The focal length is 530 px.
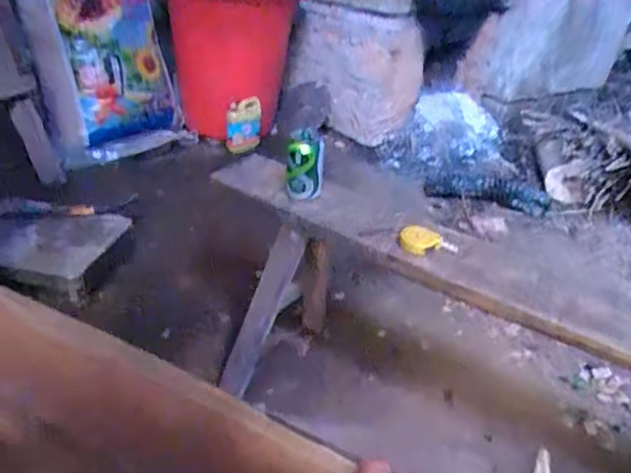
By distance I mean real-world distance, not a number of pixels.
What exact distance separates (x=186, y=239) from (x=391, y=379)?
0.634 m

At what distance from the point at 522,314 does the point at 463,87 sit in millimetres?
2061

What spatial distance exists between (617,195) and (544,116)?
586mm

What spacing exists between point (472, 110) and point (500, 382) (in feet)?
5.470

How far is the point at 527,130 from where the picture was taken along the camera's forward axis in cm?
230.8

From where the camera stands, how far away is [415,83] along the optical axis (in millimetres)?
2409

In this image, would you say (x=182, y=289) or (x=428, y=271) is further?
(x=182, y=289)

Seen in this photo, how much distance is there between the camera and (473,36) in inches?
96.14

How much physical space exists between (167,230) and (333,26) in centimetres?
173.7

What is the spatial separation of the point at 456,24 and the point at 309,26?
0.657m

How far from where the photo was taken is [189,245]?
1.005 meters

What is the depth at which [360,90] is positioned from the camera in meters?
2.389

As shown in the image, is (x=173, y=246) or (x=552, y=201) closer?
(x=173, y=246)

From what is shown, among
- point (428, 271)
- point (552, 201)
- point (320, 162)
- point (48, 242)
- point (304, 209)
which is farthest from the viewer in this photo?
point (552, 201)

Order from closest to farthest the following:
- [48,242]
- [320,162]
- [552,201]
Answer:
[320,162] < [48,242] < [552,201]

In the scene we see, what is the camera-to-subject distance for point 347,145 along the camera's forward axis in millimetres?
2430

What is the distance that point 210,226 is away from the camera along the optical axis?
38.76 inches

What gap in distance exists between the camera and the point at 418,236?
33.49 inches

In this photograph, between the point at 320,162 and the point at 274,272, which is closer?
the point at 320,162

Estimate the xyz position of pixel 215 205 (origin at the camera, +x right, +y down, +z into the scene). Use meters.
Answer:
(-0.180, -0.056, 0.956)

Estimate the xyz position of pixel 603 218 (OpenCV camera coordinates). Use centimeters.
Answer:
(103.1, -6.5, 190.3)

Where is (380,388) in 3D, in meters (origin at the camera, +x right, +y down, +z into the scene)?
(0.158, 0.367, 1.288)

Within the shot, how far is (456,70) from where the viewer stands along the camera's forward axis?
2526mm
